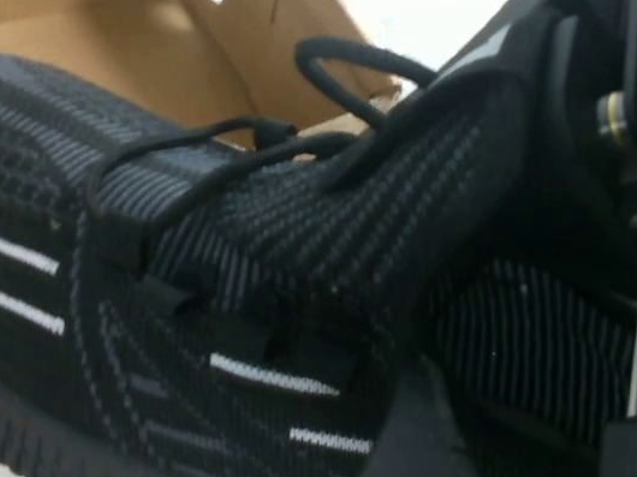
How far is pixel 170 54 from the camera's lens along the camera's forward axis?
513mm

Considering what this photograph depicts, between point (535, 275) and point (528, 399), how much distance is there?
0.073 feet

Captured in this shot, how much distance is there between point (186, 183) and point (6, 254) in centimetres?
4.4

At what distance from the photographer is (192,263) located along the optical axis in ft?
0.473

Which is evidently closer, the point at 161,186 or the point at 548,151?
the point at 548,151

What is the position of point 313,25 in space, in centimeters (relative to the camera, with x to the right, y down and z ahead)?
(-0.3, -12.4, 42.9)

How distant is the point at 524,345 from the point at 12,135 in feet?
0.403

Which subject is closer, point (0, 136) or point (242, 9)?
point (0, 136)

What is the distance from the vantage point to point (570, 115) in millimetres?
114

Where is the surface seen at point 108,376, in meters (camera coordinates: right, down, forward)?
(-0.043, 0.029, 0.150)

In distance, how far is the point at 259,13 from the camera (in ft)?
1.562

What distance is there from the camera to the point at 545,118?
11.4cm

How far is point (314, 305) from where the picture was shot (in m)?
0.132

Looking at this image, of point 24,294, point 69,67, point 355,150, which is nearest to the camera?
point 355,150

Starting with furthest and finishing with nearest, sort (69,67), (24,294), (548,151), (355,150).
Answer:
(69,67), (24,294), (355,150), (548,151)

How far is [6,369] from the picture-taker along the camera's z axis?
0.530 feet

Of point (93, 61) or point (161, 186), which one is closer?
point (161, 186)

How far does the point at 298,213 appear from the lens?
0.453 feet

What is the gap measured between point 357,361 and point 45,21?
0.438 metres

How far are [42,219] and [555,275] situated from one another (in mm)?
106

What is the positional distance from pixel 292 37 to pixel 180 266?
333 mm

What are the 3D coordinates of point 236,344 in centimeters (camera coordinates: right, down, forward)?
(-1.5, 2.0, 13.6)

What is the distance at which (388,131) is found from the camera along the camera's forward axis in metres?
0.127
